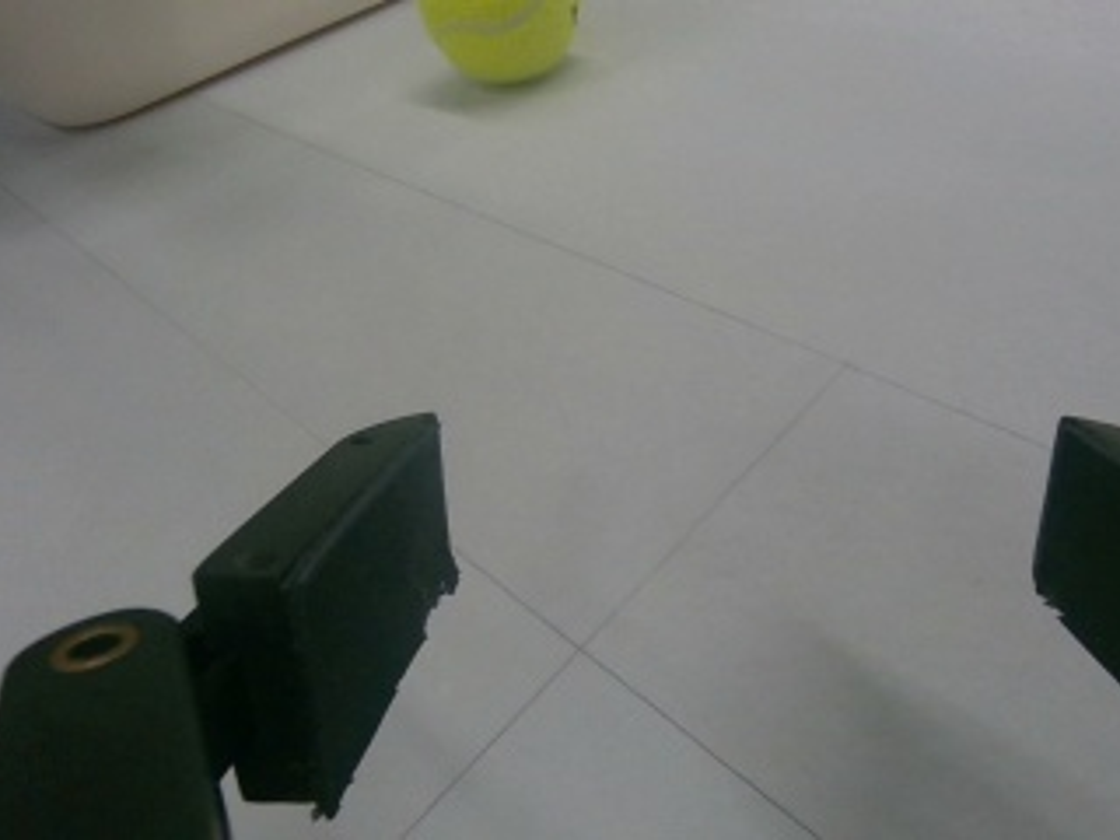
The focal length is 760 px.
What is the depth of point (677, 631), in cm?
14.2
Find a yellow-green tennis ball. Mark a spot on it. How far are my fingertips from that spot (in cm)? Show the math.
Where the fingertips would meet: pixel (730, 463), depth ≈ 11.2 cm
Yellow-green tennis ball: pixel (505, 40), depth ≈ 29.8 cm
Ahead = object depth − fingertip depth = 29.8 − 11.2 = 18.6 cm
Right of the fingertips ≈ -7.4 cm
Down from the fingertips ≈ -15.6 cm
Total distance = √(ahead² + right² + down²) = √(18.6² + (-7.4)² + (-15.6)²) = 25.4 cm
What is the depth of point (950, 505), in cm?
15.4
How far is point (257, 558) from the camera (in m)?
0.066
